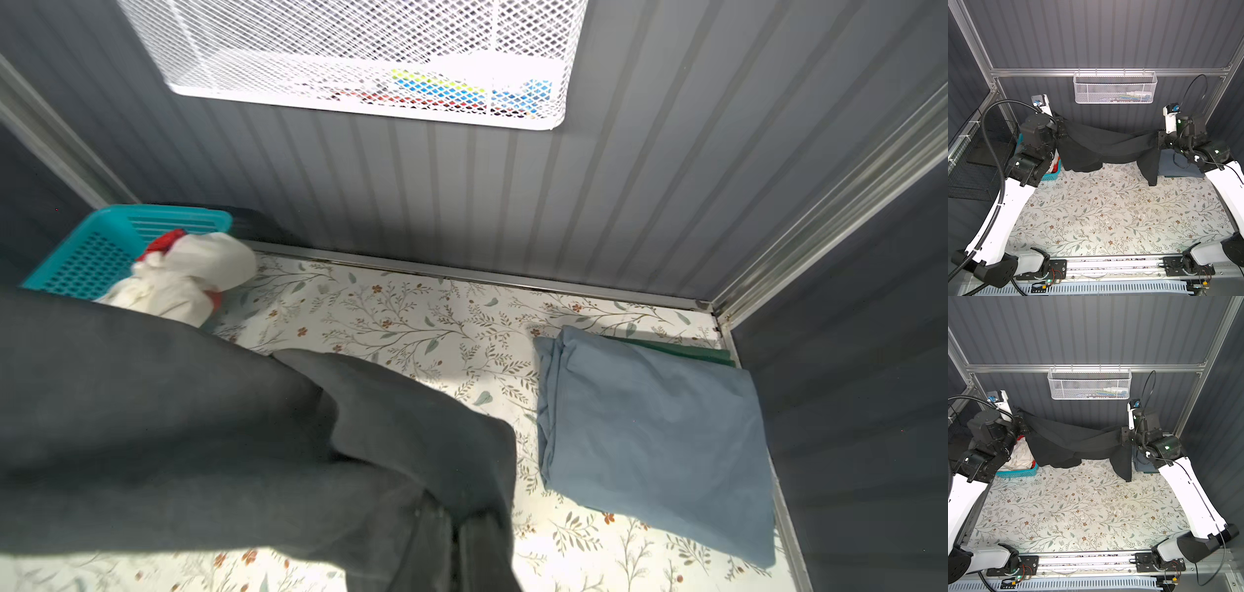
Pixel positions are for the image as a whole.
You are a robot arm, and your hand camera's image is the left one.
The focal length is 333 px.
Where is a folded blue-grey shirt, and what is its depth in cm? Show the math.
Location: (657, 440)
Endpoints: (637, 519), (678, 356)
Size in the image = sqrt((678 - 637)**2 + (519 - 356)**2) = 168 px
True size ~ 21.0 cm
Depth = focal length * true size / size in the image = 333 * 21.0 / 168 = 41.6 cm
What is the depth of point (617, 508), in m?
0.392
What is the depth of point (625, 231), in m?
0.536
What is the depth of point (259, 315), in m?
0.598
